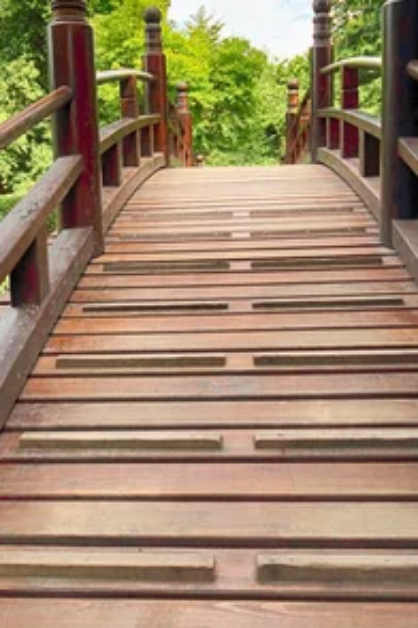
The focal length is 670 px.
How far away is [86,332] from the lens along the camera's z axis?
2573 mm

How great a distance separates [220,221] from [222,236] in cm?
29

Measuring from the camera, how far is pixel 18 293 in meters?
2.47

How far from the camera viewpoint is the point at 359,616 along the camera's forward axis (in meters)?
1.50

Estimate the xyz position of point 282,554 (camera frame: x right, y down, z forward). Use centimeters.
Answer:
(17, 53, 162)

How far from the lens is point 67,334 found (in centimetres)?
257

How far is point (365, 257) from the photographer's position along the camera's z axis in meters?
3.02

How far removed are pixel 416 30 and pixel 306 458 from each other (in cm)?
193

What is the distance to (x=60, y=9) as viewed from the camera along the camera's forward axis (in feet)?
9.10

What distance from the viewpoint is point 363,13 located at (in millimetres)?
10618

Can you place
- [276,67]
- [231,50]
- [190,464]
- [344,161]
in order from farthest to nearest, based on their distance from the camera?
[276,67], [231,50], [344,161], [190,464]

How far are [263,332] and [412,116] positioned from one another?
1188 millimetres

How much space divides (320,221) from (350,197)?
579mm

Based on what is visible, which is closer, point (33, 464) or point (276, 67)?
point (33, 464)

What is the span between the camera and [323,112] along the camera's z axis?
5147mm

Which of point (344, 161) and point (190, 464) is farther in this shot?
point (344, 161)

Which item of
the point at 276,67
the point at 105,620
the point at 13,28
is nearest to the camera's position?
the point at 105,620

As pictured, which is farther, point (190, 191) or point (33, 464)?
point (190, 191)

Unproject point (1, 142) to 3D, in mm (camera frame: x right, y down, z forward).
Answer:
(-656, -543, 2042)

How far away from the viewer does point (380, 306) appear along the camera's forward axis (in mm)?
2616

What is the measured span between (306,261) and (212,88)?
46.1ft

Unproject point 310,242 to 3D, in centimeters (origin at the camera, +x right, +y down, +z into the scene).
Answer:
(50, -36, 331)

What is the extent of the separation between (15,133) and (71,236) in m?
0.86
